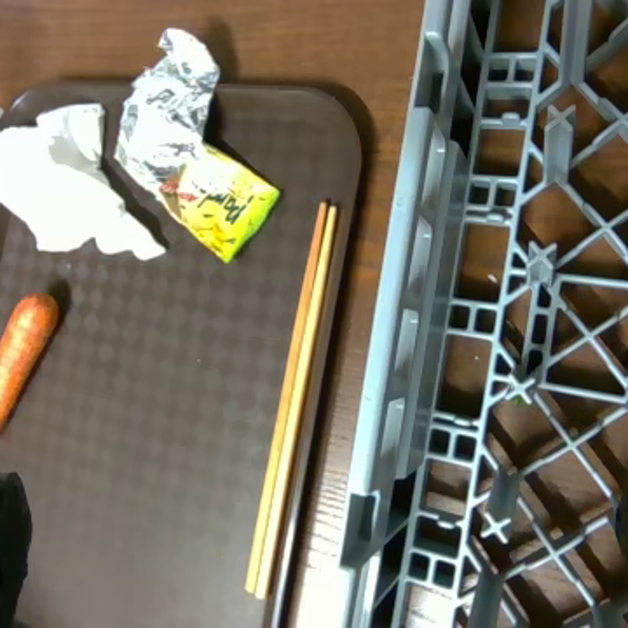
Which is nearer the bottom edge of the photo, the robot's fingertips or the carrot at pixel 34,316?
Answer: the robot's fingertips
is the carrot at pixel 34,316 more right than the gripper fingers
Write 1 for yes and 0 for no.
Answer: 0
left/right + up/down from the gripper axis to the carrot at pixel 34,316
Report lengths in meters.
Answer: left 0.207 metres and down 0.095 metres
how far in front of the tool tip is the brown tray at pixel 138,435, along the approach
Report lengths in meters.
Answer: 0.240 metres
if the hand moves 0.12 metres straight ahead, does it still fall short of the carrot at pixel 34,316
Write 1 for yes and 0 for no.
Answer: 1
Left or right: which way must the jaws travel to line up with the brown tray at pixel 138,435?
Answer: left
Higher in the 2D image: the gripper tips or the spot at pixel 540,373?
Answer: the spot at pixel 540,373
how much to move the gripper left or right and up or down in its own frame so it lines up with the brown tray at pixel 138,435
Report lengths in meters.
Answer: left 0.130 metres and down 0.164 metres
